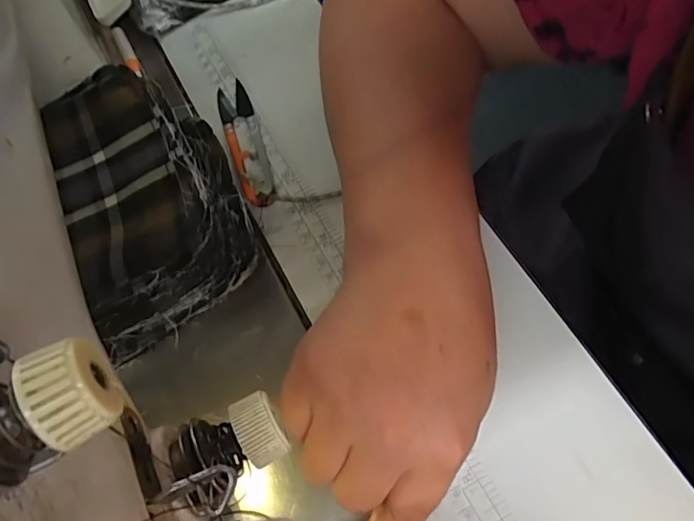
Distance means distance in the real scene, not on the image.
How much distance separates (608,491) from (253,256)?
211 mm

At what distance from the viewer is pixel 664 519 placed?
0.249 metres

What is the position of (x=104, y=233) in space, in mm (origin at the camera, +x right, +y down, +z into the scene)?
(-116, -13, 254)

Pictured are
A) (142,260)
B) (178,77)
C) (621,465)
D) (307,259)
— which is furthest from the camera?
(178,77)

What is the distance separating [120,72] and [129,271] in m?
0.110

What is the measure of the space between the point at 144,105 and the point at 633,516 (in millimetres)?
309

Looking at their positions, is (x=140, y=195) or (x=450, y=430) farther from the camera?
(x=140, y=195)

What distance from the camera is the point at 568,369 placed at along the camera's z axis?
279 millimetres

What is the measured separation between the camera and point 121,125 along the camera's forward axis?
269 millimetres

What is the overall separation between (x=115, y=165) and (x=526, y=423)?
0.245m

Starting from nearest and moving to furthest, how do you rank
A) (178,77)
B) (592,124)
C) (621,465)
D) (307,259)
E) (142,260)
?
1. (142,260)
2. (621,465)
3. (307,259)
4. (178,77)
5. (592,124)

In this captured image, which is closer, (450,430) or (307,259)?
(450,430)

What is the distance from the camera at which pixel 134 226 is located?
25.2cm

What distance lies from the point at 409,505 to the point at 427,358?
0.205ft

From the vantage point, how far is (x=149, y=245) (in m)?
0.243

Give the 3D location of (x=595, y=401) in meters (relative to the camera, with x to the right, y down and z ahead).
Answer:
(0.129, 0.073, 0.275)

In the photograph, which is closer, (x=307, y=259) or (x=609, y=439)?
(x=609, y=439)

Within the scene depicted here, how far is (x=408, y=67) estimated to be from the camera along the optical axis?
27.4 cm

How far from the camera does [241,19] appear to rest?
384mm

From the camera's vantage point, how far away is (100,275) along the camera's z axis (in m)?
0.239

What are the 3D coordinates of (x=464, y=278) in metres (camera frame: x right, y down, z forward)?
(0.050, 0.008, 0.224)

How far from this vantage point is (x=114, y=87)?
27.3 centimetres

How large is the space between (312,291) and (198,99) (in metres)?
0.160
